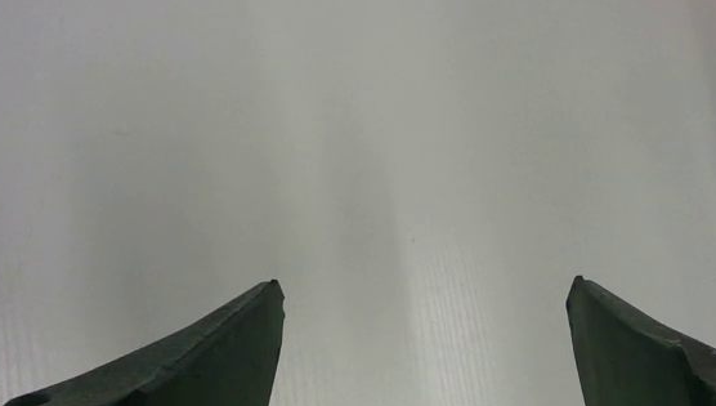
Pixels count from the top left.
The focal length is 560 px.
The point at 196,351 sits 9.9 cm from the camera.
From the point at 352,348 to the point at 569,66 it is 26.7 cm.
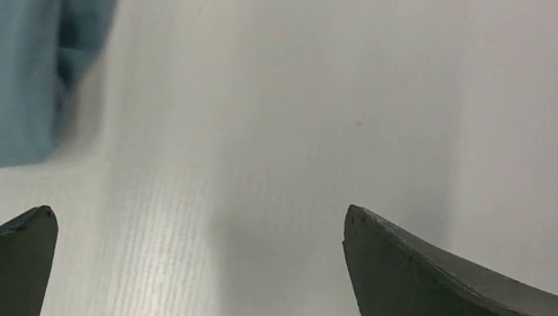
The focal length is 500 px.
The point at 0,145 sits 22.4 cm from the camera.
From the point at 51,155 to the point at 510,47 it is 20.7 cm.
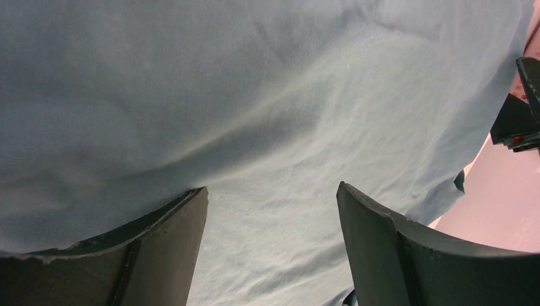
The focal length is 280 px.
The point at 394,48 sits 19.6 cm from the camera.
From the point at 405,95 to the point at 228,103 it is 17.7 cm.
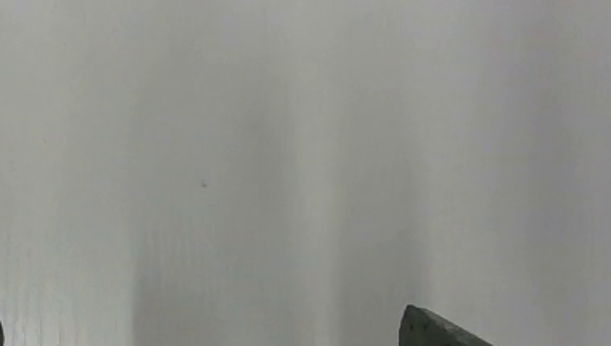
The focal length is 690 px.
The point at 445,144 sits 21.9 cm from the camera.
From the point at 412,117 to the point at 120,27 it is 9.6 cm.
